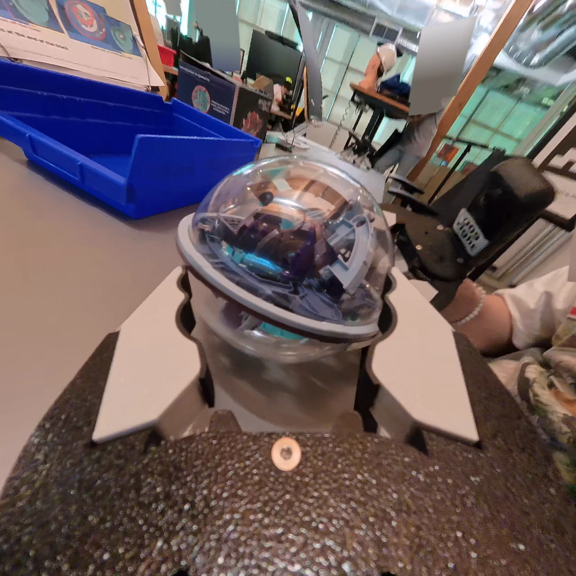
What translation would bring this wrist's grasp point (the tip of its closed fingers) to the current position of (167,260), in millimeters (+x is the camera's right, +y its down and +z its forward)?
(-135, -16, 119)

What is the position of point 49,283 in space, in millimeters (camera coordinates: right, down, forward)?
(-198, -4, 201)

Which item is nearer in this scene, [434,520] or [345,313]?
[434,520]

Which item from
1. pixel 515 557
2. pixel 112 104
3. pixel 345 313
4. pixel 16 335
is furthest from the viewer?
pixel 112 104

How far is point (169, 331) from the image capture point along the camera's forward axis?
0.280ft

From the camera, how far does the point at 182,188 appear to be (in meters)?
0.349

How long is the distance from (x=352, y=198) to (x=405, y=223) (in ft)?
0.431

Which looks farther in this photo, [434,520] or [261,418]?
[261,418]

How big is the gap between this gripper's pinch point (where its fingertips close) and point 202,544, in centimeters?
12.7

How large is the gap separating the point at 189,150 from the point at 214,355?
27.0 centimetres

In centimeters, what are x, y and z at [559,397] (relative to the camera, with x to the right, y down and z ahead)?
(29.6, 12.0, 26.3)

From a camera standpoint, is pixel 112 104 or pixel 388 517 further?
pixel 112 104

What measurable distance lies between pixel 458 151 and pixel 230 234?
6571 mm

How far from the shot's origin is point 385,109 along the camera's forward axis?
2623 mm

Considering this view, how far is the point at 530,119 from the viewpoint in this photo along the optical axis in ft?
14.765

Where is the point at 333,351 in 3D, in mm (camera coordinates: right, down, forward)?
(28, 39, 147)

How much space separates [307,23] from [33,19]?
135.5 cm

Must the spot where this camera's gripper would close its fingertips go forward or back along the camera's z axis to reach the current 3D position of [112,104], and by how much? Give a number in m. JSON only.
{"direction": "forward", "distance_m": 0.238}

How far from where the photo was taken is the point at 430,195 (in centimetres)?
480.5

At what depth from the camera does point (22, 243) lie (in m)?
0.222

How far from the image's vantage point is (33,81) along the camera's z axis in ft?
0.997

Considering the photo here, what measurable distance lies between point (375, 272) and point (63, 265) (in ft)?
0.876

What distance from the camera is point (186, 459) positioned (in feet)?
0.161

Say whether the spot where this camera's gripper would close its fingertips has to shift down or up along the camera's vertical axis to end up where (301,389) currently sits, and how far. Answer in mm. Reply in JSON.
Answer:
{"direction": "down", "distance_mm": 101}

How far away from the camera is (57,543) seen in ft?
0.136

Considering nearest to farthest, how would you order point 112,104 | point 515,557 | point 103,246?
point 515,557 → point 103,246 → point 112,104

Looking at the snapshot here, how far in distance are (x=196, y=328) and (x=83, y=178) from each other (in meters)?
0.235
